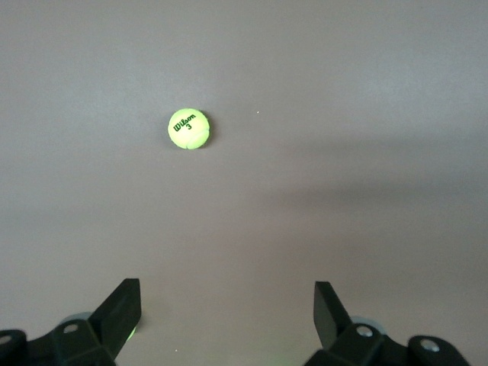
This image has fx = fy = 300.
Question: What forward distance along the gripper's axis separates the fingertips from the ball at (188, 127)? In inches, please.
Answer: Roughly 12.7 inches

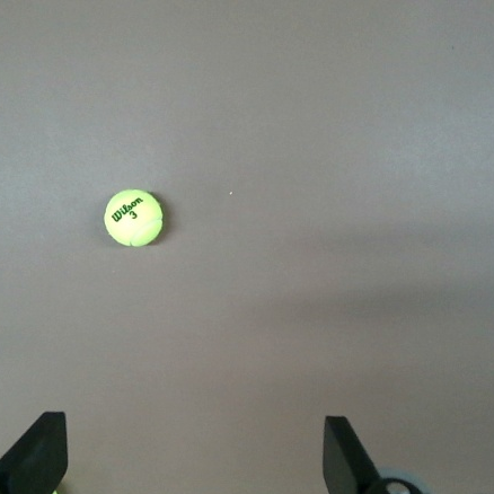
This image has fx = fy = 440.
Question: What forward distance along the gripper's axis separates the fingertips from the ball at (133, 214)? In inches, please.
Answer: Roughly 13.7 inches

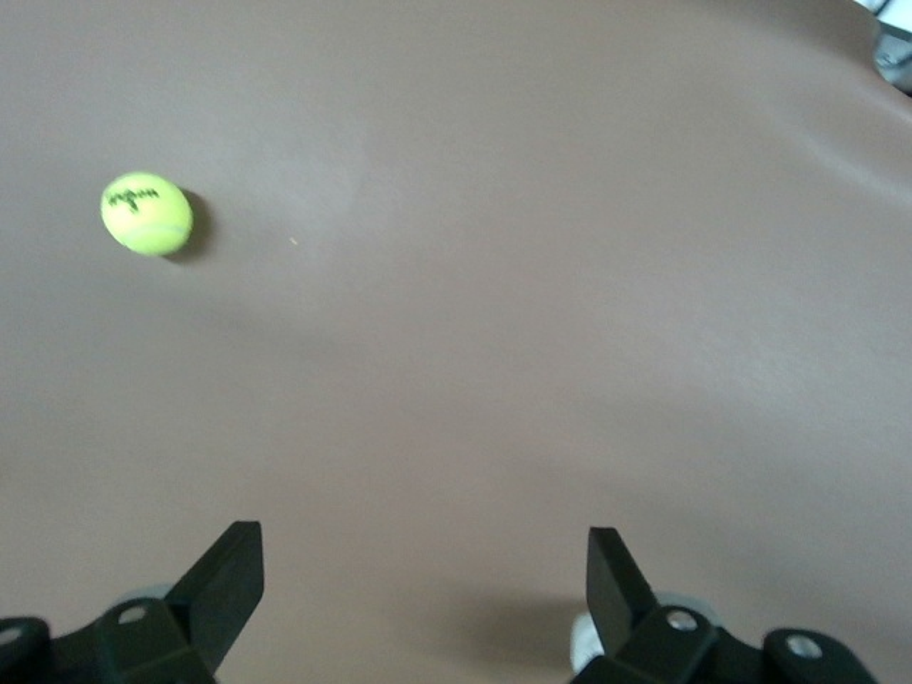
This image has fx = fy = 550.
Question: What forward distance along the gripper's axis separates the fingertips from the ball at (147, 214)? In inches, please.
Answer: Roughly 12.1 inches

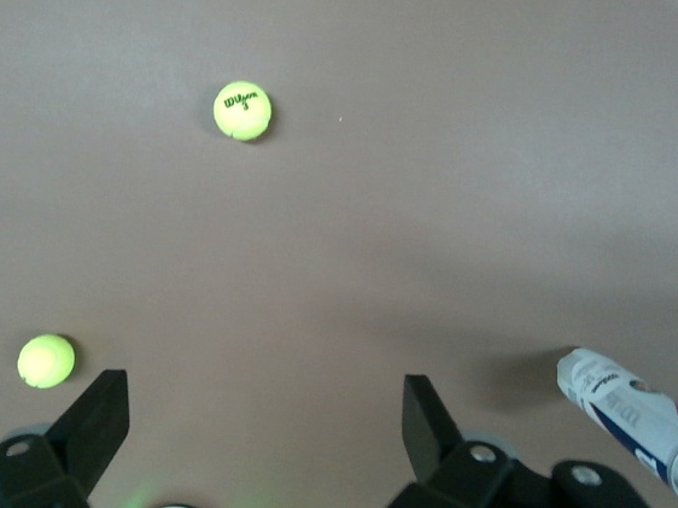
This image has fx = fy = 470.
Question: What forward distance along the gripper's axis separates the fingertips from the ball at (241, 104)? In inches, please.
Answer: Roughly 15.4 inches

